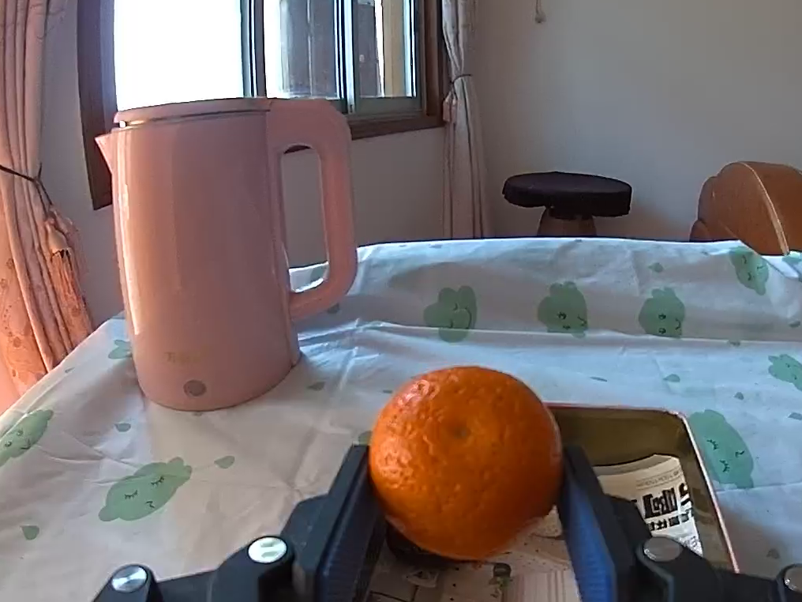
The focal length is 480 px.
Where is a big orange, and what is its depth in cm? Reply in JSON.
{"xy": [463, 445], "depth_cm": 9.9}
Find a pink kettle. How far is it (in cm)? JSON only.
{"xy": [196, 174], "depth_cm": 26.0}
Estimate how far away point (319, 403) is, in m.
0.323
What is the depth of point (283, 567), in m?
0.072
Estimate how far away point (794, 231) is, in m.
1.117
